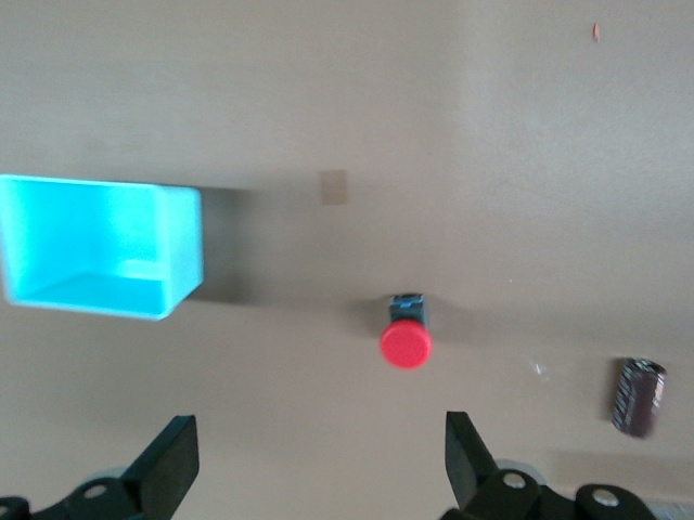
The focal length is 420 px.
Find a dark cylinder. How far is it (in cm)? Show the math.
Pixel: (638, 397)
Edge pixels: (630, 435), (646, 360)
Apparent span = √((646 − 630)² + (435 − 360)²) = 77 px
Actual span ≈ 6.6 cm
Distance from the camera = focal length × actual span ÷ apparent span = 420 × 6.6 ÷ 77 = 36.0 cm
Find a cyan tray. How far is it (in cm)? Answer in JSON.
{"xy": [103, 247], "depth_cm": 41.2}
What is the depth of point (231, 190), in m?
0.38
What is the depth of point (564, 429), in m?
0.39
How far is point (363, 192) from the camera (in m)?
0.36
